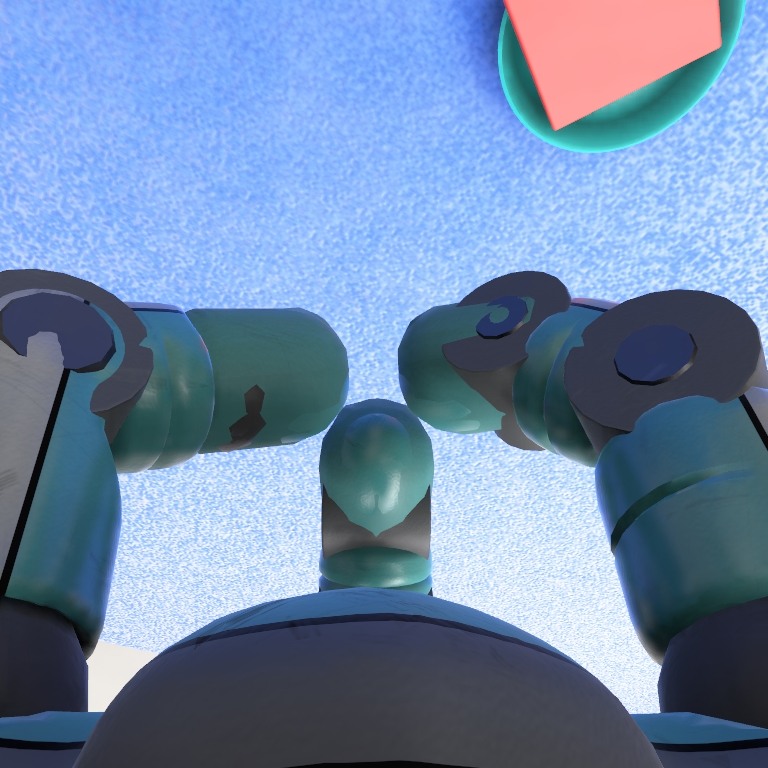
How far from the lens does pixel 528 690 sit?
0.032 m

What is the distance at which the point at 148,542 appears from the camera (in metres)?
0.720

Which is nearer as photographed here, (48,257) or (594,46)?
(594,46)

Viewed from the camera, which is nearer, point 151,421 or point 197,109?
point 151,421

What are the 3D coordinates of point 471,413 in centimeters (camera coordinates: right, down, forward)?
(1.4, 0.5, 10.3)

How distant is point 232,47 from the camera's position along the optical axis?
1.190 feet

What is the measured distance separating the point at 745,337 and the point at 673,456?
0.059 ft

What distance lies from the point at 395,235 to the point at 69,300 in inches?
15.03

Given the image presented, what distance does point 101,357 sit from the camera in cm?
7.7

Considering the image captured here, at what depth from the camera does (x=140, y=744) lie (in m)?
0.031

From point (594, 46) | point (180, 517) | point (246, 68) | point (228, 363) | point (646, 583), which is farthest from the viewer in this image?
point (180, 517)

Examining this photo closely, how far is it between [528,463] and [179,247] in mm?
370

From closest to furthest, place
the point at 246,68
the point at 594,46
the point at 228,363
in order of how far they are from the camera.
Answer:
1. the point at 228,363
2. the point at 594,46
3. the point at 246,68

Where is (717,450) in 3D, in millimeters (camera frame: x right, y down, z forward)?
(34, 7, 67)

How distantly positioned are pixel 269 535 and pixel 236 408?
0.647m

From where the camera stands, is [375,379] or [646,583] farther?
[375,379]

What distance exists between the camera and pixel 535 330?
0.093m

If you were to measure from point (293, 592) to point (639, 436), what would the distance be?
0.781 metres

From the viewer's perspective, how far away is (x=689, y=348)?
7.7cm

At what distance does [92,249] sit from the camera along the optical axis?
454mm

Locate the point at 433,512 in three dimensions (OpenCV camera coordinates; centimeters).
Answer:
(5.2, 13.4, 68.0)

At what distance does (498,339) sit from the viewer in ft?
0.317

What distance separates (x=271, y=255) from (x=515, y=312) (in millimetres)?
382
